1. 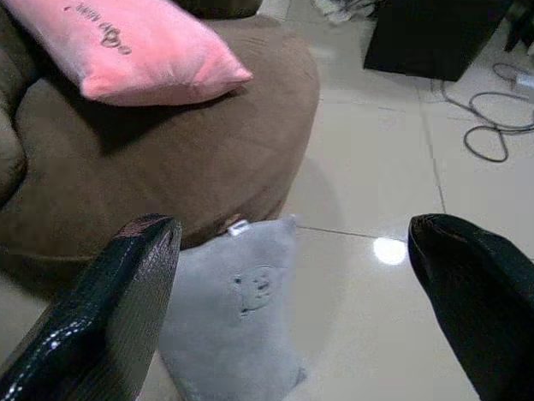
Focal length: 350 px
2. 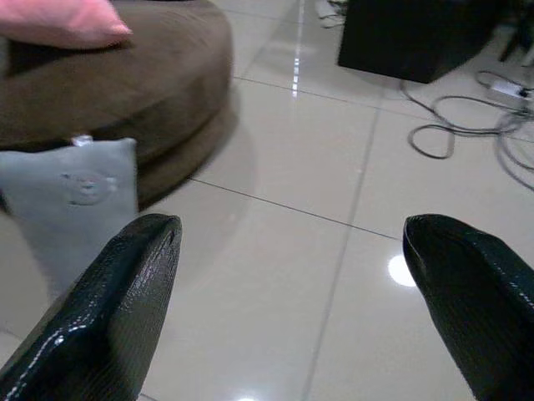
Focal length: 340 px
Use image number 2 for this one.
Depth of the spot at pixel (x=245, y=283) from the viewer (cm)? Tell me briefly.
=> Looks like 80.9 centimeters.
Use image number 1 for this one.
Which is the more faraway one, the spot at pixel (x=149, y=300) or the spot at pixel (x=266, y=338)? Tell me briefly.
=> Probably the spot at pixel (x=266, y=338).
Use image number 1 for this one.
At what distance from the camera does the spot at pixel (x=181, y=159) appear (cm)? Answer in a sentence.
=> That's 52.5 centimeters.
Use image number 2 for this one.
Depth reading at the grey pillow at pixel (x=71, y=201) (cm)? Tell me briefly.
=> Somewhere near 62.3 centimeters.
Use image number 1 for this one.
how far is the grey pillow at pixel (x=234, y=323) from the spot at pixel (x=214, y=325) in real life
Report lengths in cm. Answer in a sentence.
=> It comes to 3.0 centimeters.
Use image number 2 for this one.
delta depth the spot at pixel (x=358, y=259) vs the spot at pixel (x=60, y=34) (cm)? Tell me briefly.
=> 18.4 centimeters more distance.
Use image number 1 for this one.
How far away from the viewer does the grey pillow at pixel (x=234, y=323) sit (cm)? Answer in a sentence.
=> It's roughly 51.1 centimeters from the lens.
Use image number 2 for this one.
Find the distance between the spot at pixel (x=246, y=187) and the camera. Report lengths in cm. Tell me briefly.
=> 97.7 centimeters or so.
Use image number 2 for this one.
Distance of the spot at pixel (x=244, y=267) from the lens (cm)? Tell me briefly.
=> 83.4 centimeters.
